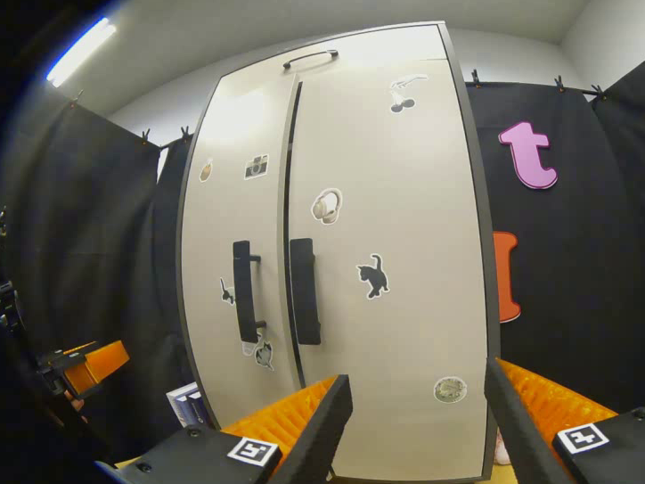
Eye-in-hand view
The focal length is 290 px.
Less than 20 cm between the lens and the surface at x=257, y=250?
no
Can you tell me whether the surface at x=444, y=275 or the surface at x=407, y=96 is closer to the camera?
surface at x=444, y=275
Depth check: which is nearer the camera, the surface at x=517, y=234 or the surface at x=408, y=280?
surface at x=408, y=280
depth from camera for the surface at x=449, y=58
In centimetres, please. No need to be exact. Digits only.
38
What's the distance from my viewpoint to the surface at x=441, y=264 (centimetres)? No need to be exact. Digits only.
33
